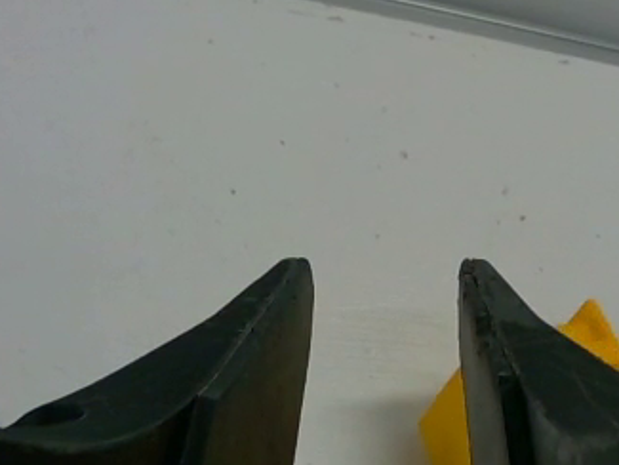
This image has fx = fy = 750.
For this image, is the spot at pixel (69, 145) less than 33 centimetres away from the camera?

No.

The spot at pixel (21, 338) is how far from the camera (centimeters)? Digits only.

43.1

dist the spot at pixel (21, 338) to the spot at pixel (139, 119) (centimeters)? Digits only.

17.0

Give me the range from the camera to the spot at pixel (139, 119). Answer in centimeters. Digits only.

52.6

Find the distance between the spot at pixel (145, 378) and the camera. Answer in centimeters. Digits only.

9.1

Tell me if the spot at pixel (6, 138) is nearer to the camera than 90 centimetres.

Yes.

